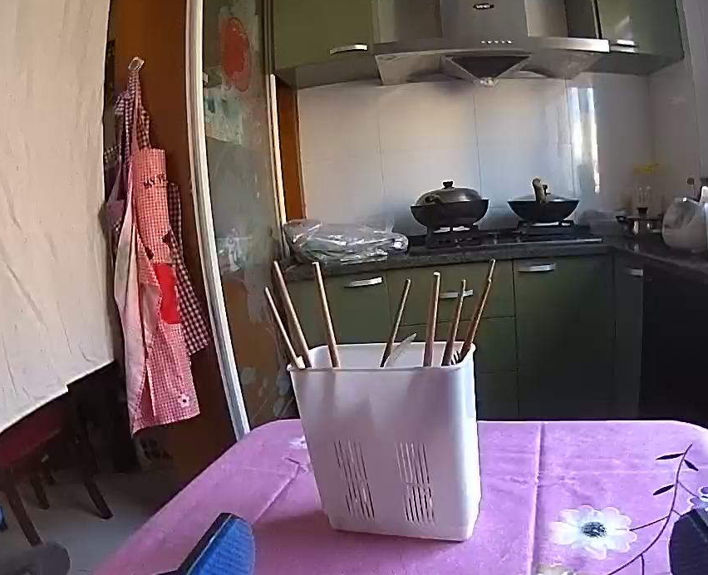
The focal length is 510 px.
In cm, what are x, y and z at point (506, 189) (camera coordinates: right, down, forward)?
(69.1, -47.1, 229.6)

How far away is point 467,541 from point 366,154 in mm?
2155

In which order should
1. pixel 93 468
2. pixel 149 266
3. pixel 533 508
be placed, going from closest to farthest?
pixel 533 508 → pixel 149 266 → pixel 93 468

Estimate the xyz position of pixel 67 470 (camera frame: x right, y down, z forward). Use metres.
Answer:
(-1.527, 0.840, 2.230)

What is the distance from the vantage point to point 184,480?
5.114 feet

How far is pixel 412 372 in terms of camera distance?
0.358 meters

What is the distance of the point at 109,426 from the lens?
219.6 centimetres

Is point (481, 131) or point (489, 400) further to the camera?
point (481, 131)

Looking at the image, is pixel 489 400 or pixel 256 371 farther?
pixel 489 400

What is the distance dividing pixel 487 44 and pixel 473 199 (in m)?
0.643

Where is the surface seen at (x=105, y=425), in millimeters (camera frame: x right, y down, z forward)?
(-1220, 595, 2200)

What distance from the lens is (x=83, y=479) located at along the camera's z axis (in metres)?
1.801

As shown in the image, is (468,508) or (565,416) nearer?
(468,508)

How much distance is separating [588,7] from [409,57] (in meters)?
0.826

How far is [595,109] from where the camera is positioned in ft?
7.252

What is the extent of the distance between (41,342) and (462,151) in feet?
6.250

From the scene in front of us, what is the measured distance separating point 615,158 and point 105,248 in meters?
2.207

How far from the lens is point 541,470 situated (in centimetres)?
46.6

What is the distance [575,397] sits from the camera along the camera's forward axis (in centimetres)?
189.0

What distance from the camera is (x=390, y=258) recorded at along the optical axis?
76.72 inches

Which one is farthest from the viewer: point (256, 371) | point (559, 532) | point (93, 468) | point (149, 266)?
point (93, 468)

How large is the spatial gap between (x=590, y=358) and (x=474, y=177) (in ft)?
3.249

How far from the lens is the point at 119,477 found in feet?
6.913
